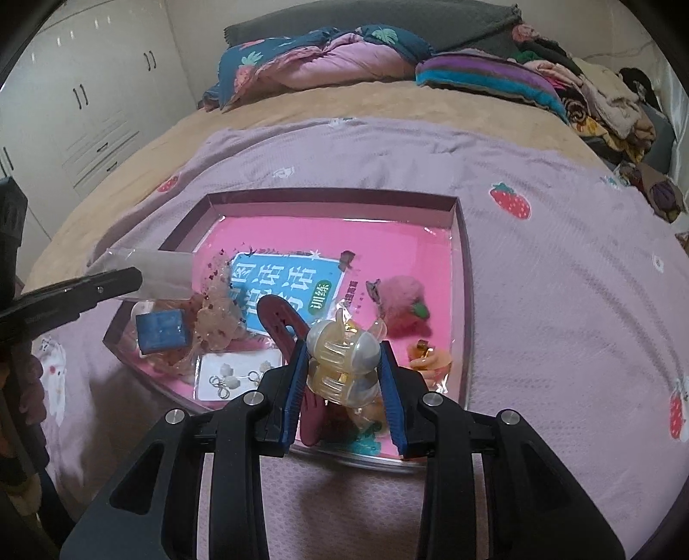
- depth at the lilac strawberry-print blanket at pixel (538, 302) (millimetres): 178
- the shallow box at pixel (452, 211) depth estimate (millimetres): 235
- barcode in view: no
